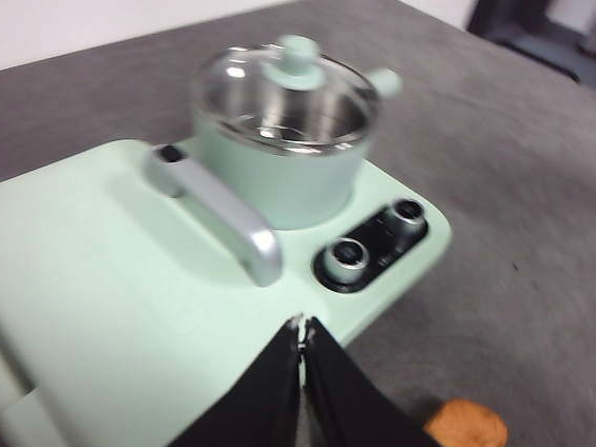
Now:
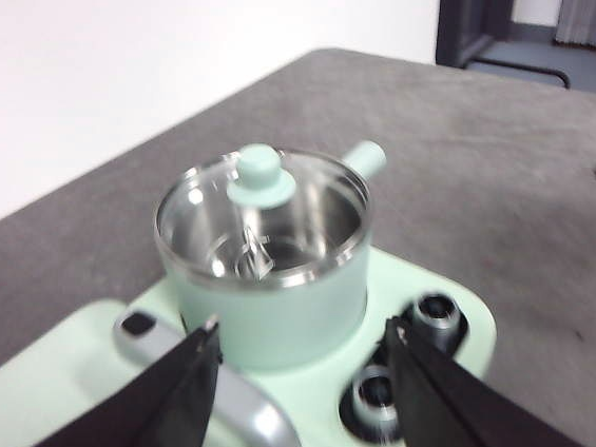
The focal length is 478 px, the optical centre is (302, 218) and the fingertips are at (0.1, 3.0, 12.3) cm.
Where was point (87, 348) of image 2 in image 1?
[116, 168]
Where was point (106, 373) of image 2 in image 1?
[131, 191]
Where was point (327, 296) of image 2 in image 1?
[323, 174]
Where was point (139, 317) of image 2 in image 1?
[173, 149]
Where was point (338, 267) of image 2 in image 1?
[337, 151]
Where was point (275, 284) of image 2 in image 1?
[286, 149]
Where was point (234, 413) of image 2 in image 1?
[238, 226]
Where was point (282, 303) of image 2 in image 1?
[288, 164]
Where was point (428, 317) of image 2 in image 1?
[400, 216]
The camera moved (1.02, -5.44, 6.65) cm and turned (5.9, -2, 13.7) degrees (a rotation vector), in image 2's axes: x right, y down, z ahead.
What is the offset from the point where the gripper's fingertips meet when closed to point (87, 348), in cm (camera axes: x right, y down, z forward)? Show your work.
In image 1: (116, 168)
Lens distortion: small
Corrected for the turn = (116, 168) rotated by (-5.9, 2, -13.7) degrees = (134, 260)
Shift in y = 260 − 348 = -88 px
Pixels from centre = 260 − 218 = 42 px
Depth = (focal length × move down − pixels from centre × move ahead) / shift = (478 × (-5.44) − 42 × 6.65) / (-88) = (-2600.32 − 279.3) / (-88) = -2879.62 / (-88) = 32.7 cm
Right of the camera = (x − centre x) × depth / focal length = (87 − 302) × 32.7 / 478 = -14.7 cm
Down from the camera = (y − centre y) × depth / focal length = (348 − 218) × 32.7 / 478 = 8.9 cm
From the fingertips = (right, down, depth) − fingertips = (-14.7, 8.9, 32.7) − (0.1, 3.0, 12.3) = (-14.8, 5.9, 20.4) cm
Is that point where the fingertips would close? no
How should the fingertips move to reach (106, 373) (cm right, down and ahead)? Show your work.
In image 1: (131, 191)
Lens distortion: small
Corrected for the turn = (131, 191) rotated by (-5.9, 2, -13.7) degrees = (153, 279)
Shift in y = 279 − 373 = -94 px
Pixels from centre = 279 − 218 = 61 px
Depth = (focal length × move down − pixels from centre × move ahead) / shift = (478 × (-5.44) − 61 × 6.65) / (-94) = (-2600.32 − 405.65) / (-94) = -3005.97 / (-94) = 32.0 cm
Right of the camera = (x − centre x) × depth / focal length = (106 − 302) × 32.0 / 478 = -13.1 cm
Down from the camera = (y − centre y) × depth / focal length = (373 − 218) × 32.0 / 478 = 10.4 cm
From the fingertips = (right, down, depth) − fingertips = (-13.1, 10.4, 32.0) − (0.1, 3.0, 12.3) = (-13.2, 7.4, 19.7) cm
Is that point where the fingertips would close? no
